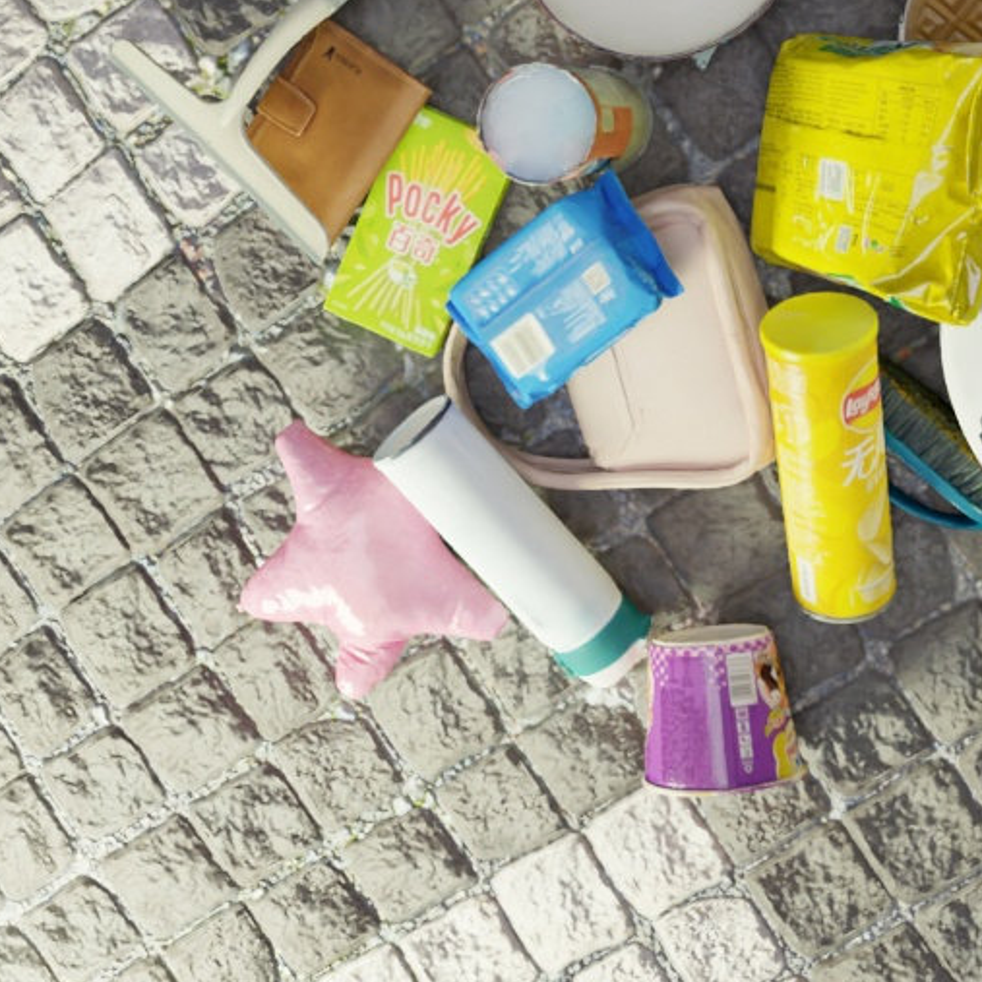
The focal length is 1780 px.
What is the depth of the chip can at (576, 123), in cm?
109.0
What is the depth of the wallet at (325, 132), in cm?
120.3
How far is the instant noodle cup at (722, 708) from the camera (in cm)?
118.7
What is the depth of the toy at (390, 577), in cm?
122.4
